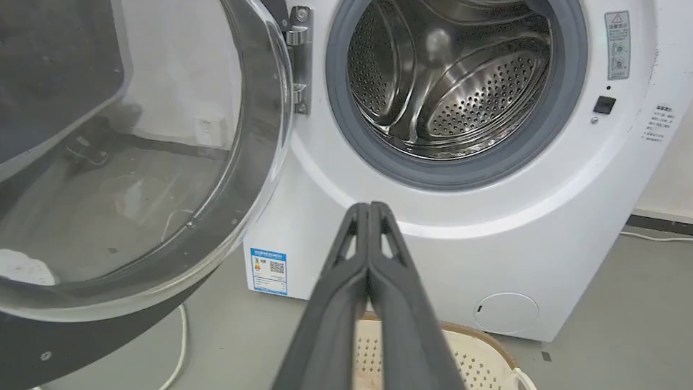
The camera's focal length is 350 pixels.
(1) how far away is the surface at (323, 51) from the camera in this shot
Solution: Depth: 47.0 centimeters.
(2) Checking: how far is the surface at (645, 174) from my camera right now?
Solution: The camera is 43.5 centimeters from the surface at (645, 174).
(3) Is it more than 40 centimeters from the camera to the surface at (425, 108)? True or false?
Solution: True.
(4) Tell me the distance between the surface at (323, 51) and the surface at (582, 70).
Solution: Just about 33.4 centimeters.
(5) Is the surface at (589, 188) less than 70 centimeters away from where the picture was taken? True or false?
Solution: True.
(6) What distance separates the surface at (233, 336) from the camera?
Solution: Roughly 65.5 centimeters.
